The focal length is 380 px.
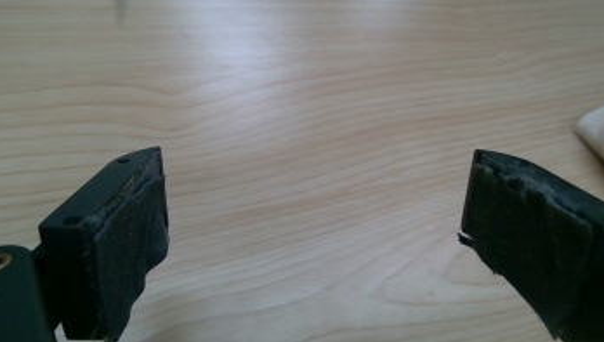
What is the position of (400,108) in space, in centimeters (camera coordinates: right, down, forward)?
(5.2, -3.3, 20.4)

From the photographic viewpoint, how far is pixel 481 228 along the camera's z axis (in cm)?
9.6

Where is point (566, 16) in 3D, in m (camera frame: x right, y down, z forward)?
(0.226, -0.132, 0.332)

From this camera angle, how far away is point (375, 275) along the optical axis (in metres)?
0.138

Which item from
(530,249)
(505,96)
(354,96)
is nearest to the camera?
(530,249)

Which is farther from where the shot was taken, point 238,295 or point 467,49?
point 467,49

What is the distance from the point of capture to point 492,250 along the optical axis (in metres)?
0.093

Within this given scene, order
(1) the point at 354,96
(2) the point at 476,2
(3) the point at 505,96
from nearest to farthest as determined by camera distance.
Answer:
(1) the point at 354,96 < (3) the point at 505,96 < (2) the point at 476,2

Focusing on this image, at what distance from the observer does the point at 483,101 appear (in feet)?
0.733

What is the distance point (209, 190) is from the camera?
0.147 m

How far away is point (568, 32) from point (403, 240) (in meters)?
0.273

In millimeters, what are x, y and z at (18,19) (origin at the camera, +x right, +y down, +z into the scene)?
(-153, -82, 191)

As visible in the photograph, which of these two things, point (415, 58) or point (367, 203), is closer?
point (367, 203)

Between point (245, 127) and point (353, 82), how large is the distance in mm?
73

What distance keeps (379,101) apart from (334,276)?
106 millimetres

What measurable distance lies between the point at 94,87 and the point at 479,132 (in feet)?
0.639

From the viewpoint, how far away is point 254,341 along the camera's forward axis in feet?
0.378

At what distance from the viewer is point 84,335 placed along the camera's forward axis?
6.8cm

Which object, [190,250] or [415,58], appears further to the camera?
[415,58]

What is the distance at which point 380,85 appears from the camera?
214 mm

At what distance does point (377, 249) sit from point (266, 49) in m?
0.132

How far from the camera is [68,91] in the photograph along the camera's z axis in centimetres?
16.6

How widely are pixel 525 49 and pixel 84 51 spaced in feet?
0.945
